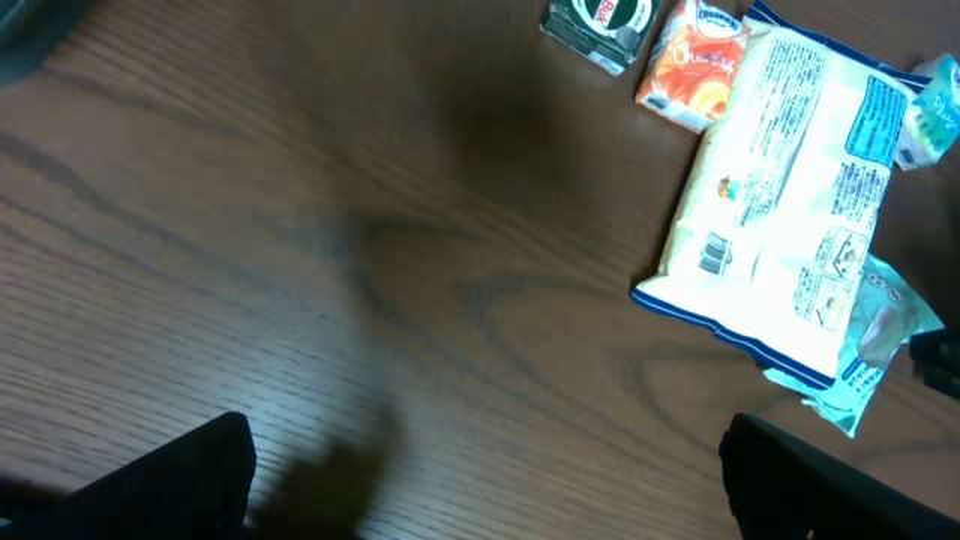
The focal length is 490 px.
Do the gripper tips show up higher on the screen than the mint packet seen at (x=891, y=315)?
no
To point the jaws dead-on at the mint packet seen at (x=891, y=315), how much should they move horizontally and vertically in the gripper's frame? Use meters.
right: 0.280 m, down: 0.101 m
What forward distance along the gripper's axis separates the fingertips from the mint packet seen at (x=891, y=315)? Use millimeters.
around 213 mm
